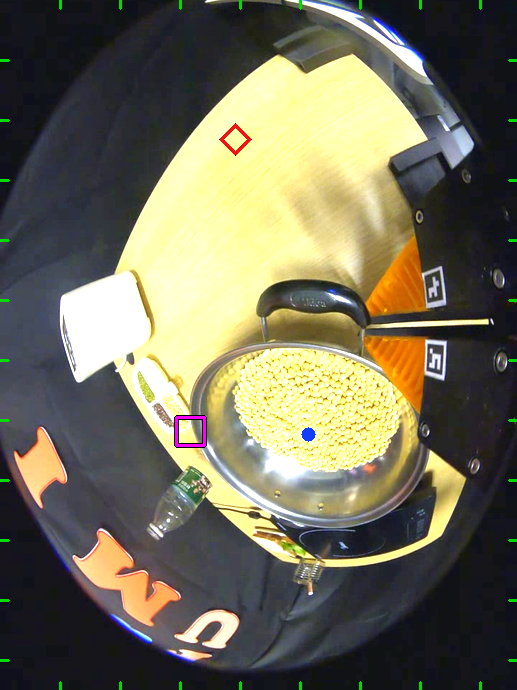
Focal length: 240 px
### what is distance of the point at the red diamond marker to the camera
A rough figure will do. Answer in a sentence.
It's about 15 cm away.

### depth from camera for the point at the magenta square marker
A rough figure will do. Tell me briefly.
41 cm.

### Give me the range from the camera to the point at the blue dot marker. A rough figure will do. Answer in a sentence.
The depth is 25 cm.

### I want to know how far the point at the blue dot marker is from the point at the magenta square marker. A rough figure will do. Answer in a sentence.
The distance is about 28 cm.

